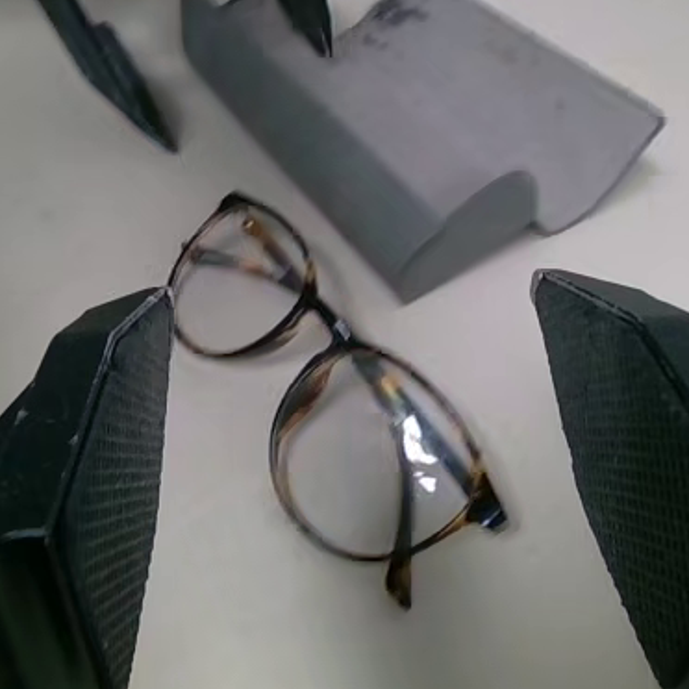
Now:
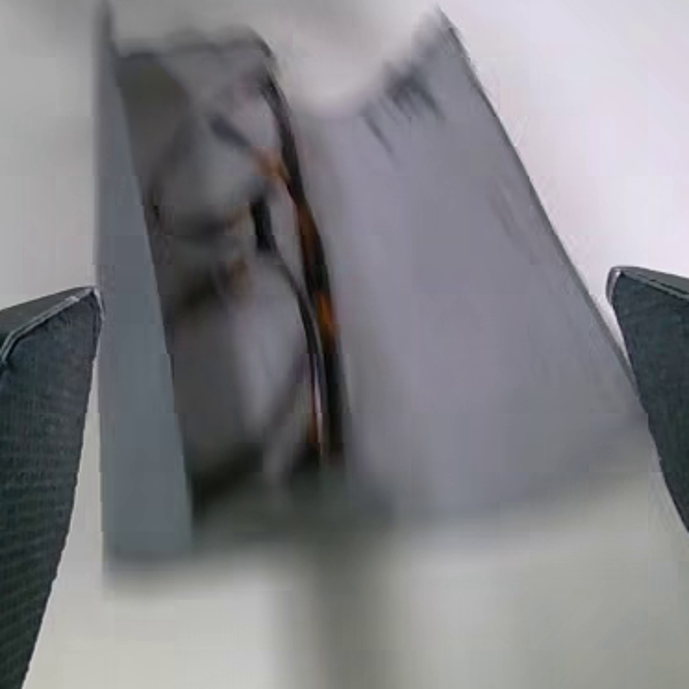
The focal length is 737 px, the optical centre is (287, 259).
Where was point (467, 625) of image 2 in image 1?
[574, 253]
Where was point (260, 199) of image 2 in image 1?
moved
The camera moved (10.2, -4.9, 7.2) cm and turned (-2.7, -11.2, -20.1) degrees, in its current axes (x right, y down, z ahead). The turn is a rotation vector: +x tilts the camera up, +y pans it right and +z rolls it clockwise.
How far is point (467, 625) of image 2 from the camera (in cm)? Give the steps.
Same point in image 1: (574, 253)
Lens distortion: small
Corrected for the turn = (574, 253) rotated by (2.7, 11.2, 20.1) degrees = (741, 352)
Disparity in x = 741 - 467 = 274 px
Pixels from centre = 741 - 287 = 454 px
Depth = (focal length · move right - pixels from centre · move ahead) / disparity = (737 · 10.2 - 454 · 7.2) / 274 = (7517.4 - 3268.8) / 274 = 4248.6 / 274 = 15.5 cm
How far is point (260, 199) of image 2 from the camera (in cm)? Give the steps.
Same point in image 1: it moved, so can't triangulate
Depth ≈ 21.8 cm
